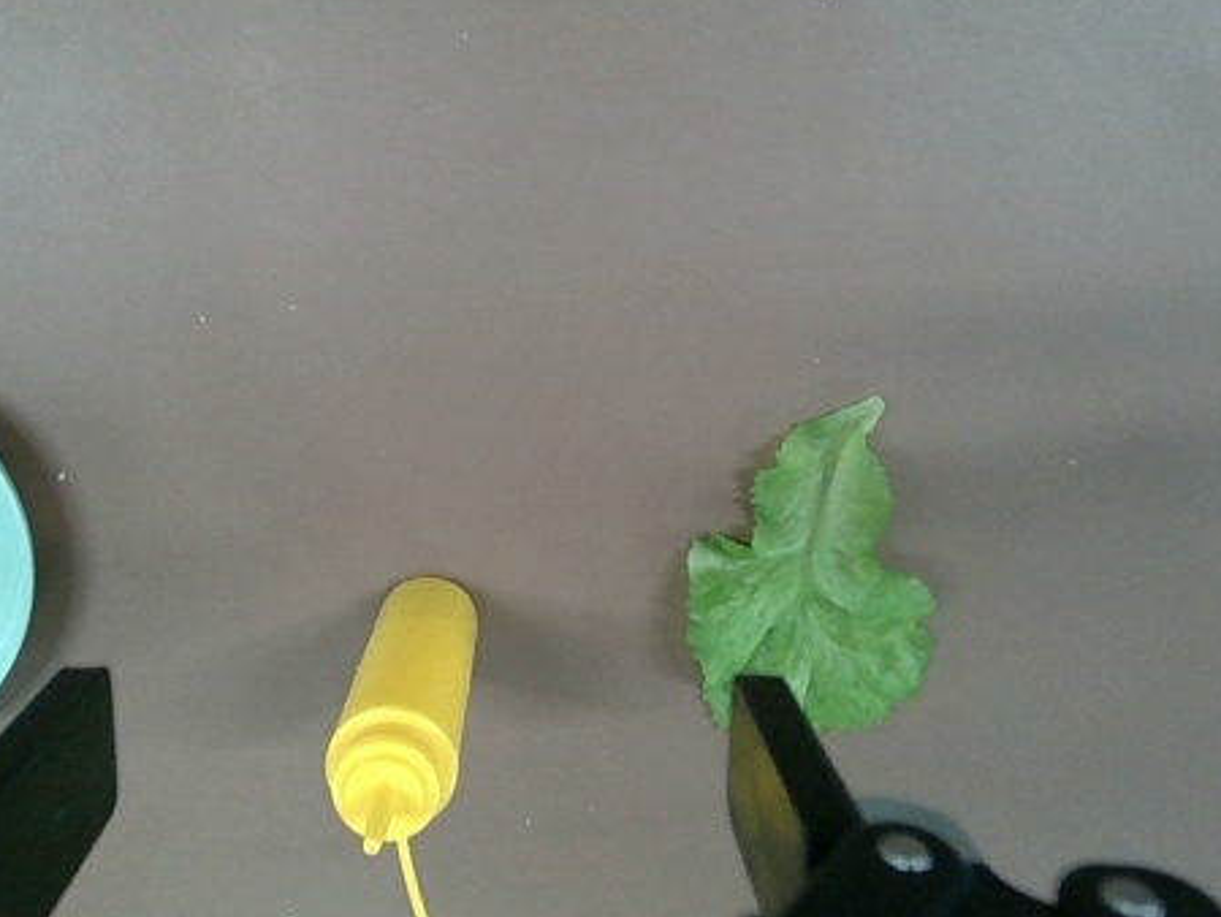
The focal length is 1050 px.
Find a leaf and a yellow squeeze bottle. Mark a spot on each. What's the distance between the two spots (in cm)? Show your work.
Leaf: at (799, 603), depth ≈ 48.8 cm
Yellow squeeze bottle: at (400, 725), depth ≈ 37.2 cm
Offset in the image plane ≈ 17.5 cm
Depth offset = 48.8 - 37.2 = 11.6 cm
Total distance = √(offset in the image plane² + depth offset²) = √(17.5² + 11.6²) = 21.0 cm
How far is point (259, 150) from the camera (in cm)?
48.0
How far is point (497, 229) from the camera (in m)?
0.48
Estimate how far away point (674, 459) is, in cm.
49.3
